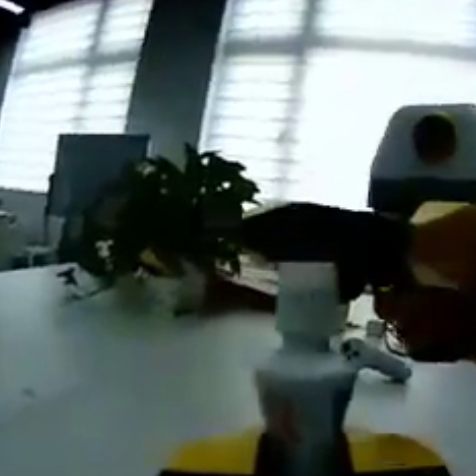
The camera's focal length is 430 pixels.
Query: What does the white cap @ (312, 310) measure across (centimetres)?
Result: 1.5 cm.
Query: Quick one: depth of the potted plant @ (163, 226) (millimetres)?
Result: 879 mm.
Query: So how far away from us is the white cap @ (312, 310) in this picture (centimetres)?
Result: 10.3 cm.
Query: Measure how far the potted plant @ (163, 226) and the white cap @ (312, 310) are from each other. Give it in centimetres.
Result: 82.3 cm.
